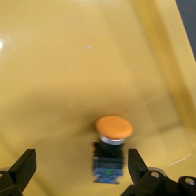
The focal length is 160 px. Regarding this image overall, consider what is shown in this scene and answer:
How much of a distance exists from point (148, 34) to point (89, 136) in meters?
0.13

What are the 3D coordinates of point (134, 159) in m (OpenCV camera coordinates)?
(0.029, 0.050, 0.128)

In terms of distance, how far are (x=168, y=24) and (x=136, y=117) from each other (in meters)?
0.10

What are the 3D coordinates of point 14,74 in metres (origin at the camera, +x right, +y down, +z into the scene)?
(-0.094, -0.026, 0.170)

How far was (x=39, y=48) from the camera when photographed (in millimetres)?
163

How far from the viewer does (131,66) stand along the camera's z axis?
0.569 ft

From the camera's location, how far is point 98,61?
0.17m

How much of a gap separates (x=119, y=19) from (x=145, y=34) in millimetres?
31

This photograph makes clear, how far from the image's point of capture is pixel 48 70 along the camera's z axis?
0.17 metres

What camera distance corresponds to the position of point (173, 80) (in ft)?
0.57

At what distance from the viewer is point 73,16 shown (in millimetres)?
155

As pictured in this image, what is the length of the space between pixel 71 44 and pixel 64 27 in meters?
0.02

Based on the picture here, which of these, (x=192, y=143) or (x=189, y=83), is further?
(x=192, y=143)

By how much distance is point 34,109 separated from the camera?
18.5 cm

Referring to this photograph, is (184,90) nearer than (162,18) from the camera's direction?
No

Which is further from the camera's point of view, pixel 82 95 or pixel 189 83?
pixel 82 95

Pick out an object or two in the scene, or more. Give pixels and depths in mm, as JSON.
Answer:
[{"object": "yellow-capped button", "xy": [111, 151], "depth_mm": 171}, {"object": "yellow tray", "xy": [39, 81], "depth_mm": 174}]

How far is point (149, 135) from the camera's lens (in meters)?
0.20
